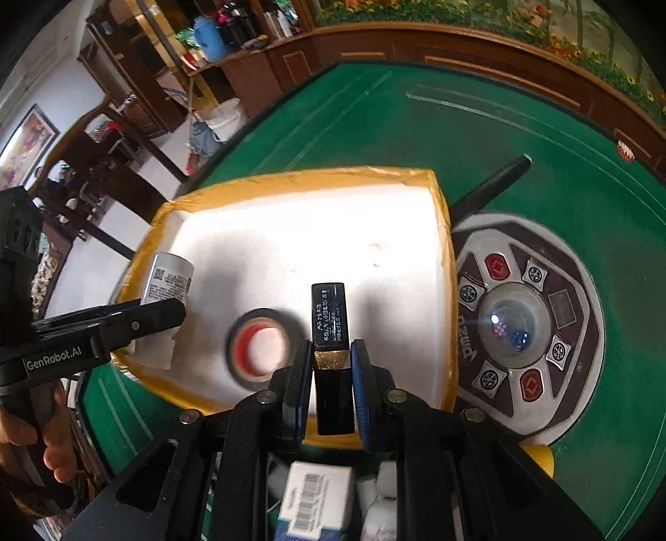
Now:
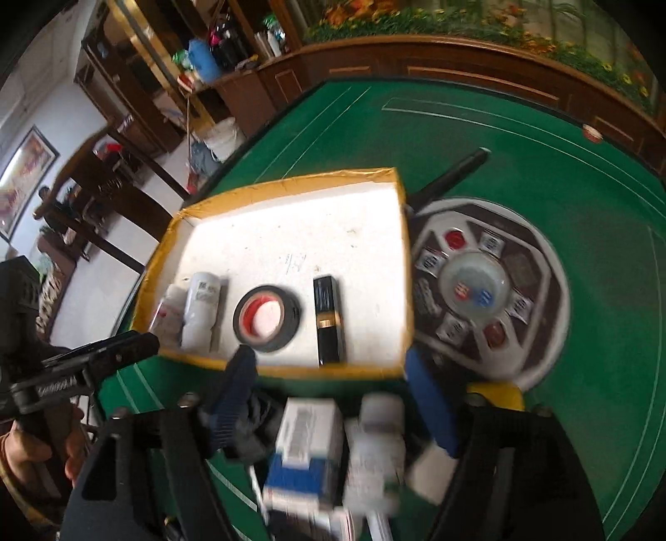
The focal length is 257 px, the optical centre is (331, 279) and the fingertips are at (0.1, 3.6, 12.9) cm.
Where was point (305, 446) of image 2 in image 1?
[315, 516]
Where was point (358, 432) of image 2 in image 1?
[375, 499]
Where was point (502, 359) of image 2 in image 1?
[534, 412]
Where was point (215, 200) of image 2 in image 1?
[209, 192]
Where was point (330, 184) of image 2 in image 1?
[349, 183]
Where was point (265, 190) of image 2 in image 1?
[269, 184]
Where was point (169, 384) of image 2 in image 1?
[152, 417]
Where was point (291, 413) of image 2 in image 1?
[298, 479]
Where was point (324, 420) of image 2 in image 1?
[339, 487]
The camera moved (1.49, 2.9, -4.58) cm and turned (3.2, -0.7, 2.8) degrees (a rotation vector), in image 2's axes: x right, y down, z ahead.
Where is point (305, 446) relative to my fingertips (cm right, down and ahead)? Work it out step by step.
Same point in image 1: (315, 516)
Lens distortion: too large to triangulate
Estimated depth ≈ 13.0 cm
Right of the camera ≈ -1.6 cm
Down from the camera ≈ 10.0 cm
Offset = (right, down, depth) - fingertips = (-1.6, 10.0, 13.0) - (0.1, 3.6, 12.9) = (-1.7, 6.4, 0.1) cm
Between the fingers? no
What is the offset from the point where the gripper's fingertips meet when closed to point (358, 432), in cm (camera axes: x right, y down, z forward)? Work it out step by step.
Same point in image 1: (375, 499)
Lens distortion: too large to triangulate
Estimated depth ≈ 14.0 cm
Right of the camera ≈ 1.7 cm
Down from the camera ≈ 9.6 cm
Offset = (right, down, depth) - fingertips = (1.7, 9.6, 14.0) - (0.1, 3.6, 12.9) = (1.6, 6.0, 1.1) cm
Between the fingers? no
